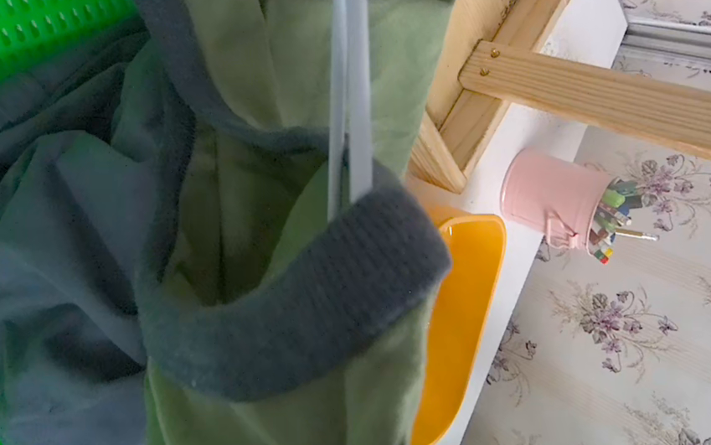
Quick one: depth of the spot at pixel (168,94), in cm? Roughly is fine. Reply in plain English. Seen from the camera, the spot at pixel (168,94) lies at a depth of 23 centimetres.
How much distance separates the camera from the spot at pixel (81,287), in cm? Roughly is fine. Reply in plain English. The spot at pixel (81,287) lies at roughly 23 centimetres from the camera.
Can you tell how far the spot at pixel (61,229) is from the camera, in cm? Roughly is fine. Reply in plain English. The distance between the lens and the spot at pixel (61,229) is 24 centimetres.
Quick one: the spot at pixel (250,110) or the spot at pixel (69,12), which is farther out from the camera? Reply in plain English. In this photo, of the spot at pixel (69,12) and the spot at pixel (250,110), the more distant one is the spot at pixel (69,12).
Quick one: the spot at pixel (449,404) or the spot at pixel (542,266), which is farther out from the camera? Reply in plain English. Of the spot at pixel (542,266) and the spot at pixel (449,404), the one sitting further away is the spot at pixel (542,266).
